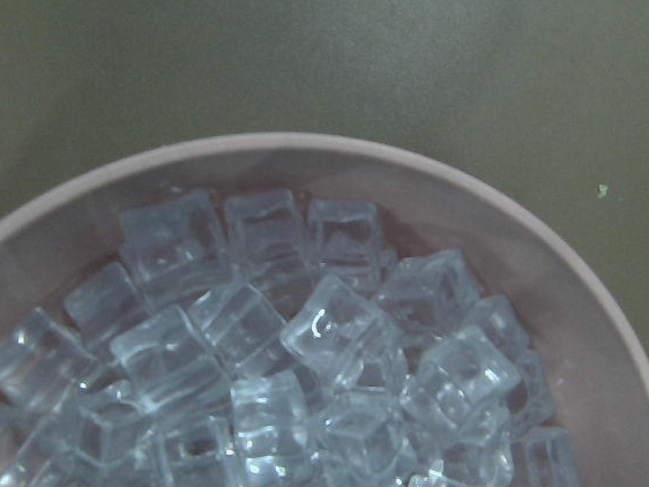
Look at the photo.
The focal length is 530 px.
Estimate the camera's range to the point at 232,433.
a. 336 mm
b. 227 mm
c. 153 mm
c.
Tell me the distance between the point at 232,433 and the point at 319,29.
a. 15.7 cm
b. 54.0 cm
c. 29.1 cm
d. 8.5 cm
a.
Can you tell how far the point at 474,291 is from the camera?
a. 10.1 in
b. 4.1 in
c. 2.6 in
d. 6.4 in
d.
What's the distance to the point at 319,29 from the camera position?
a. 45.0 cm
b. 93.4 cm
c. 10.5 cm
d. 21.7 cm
d.
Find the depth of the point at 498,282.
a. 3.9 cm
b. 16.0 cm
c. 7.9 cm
b.
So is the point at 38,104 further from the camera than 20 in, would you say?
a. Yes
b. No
b.
